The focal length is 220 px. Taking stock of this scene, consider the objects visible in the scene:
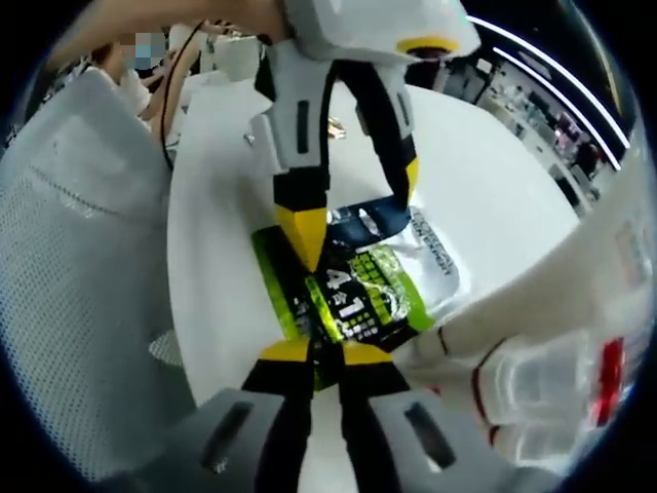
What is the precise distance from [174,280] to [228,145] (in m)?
0.161

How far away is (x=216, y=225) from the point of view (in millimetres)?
154

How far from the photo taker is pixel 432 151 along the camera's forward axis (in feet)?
0.868

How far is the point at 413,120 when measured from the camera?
0.442ft

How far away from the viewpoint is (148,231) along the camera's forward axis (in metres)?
0.158

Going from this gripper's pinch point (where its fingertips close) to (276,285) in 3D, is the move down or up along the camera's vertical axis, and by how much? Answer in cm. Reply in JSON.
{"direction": "up", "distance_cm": 3.0}

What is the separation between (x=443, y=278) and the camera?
15.8 centimetres

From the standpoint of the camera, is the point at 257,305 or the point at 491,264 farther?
the point at 491,264

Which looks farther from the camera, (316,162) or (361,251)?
(361,251)

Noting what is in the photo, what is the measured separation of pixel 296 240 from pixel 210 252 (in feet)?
0.238

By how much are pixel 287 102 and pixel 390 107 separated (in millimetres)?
78

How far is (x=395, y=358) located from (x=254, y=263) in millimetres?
114

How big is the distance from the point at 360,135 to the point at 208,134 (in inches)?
7.69

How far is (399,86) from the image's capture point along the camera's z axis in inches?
4.49

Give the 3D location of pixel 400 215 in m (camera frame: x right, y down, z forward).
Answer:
(0.066, -0.027, 0.184)

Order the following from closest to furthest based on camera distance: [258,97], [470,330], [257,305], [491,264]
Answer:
[470,330] → [257,305] → [491,264] → [258,97]

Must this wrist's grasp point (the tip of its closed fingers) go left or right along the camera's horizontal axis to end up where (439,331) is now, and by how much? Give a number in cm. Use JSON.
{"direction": "right", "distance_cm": 5.2}

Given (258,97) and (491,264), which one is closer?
(491,264)

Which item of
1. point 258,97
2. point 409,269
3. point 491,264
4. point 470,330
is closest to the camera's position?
point 470,330

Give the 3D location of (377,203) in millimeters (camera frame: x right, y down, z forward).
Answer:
(45, -37, 186)

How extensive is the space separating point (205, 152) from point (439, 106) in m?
0.548

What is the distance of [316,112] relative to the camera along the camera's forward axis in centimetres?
8.7

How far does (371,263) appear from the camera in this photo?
0.154 meters

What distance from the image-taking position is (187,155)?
0.193 m

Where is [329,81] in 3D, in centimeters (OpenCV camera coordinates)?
(0.1, -7.8, 8.2)

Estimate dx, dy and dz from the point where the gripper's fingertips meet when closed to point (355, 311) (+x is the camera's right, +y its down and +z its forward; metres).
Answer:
(0.007, -0.013, 0.006)

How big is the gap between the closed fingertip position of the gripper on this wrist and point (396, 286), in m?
0.051
